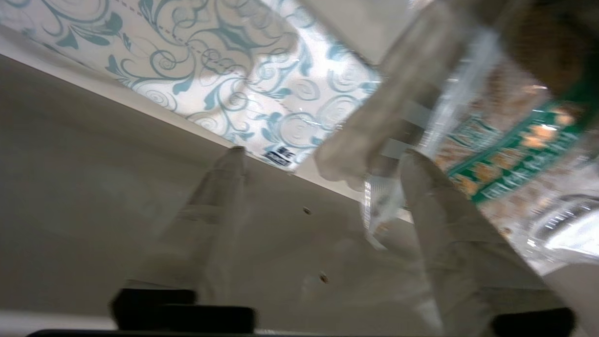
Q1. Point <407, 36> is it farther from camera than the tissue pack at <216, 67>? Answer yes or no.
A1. yes

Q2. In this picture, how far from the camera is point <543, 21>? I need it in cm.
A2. 22.7 centimetres or so.

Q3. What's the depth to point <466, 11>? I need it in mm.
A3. It's about 213 millimetres away.

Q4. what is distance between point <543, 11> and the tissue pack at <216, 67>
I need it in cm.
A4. Close to 22.9 centimetres.

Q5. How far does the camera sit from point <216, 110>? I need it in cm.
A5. Roughly 20.1 centimetres.

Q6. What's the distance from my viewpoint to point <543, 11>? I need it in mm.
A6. Somewhere near 226 millimetres.

